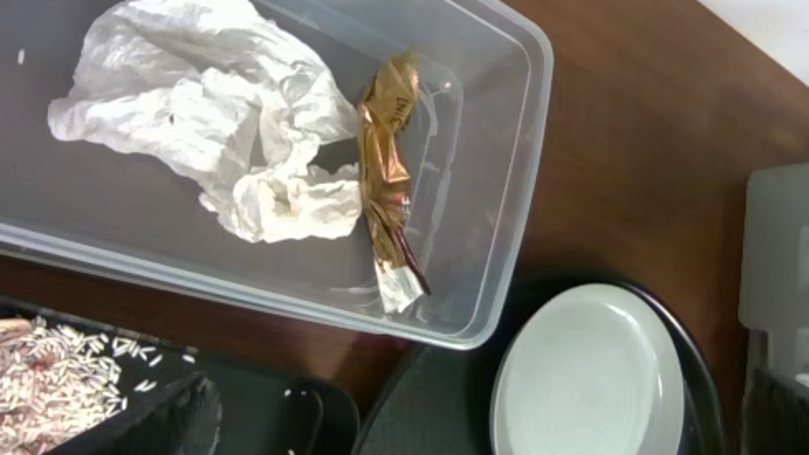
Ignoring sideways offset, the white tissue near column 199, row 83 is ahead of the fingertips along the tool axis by 7.5 in.
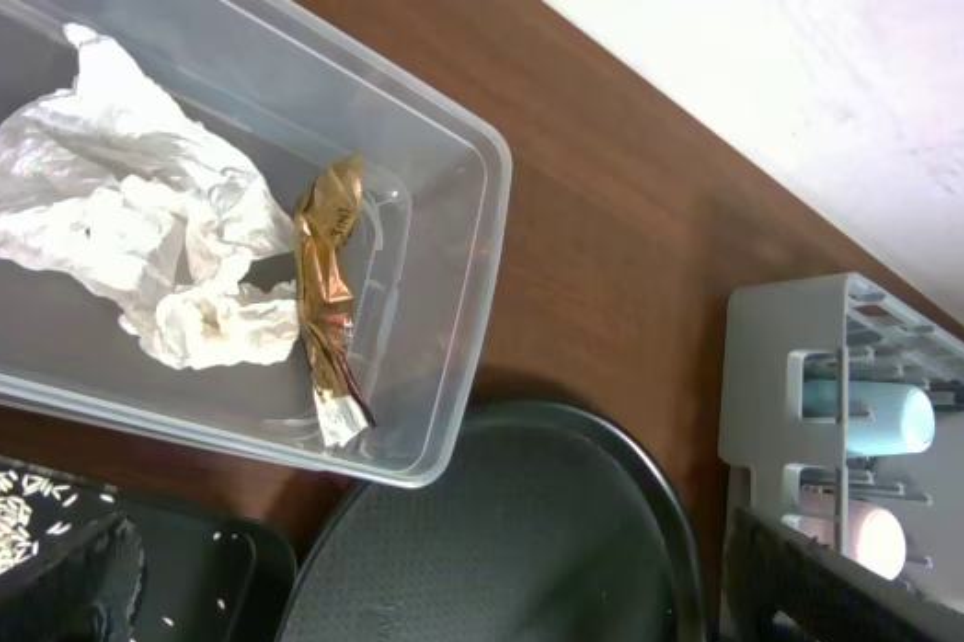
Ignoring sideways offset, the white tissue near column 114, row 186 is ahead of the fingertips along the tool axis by 7.7 in.
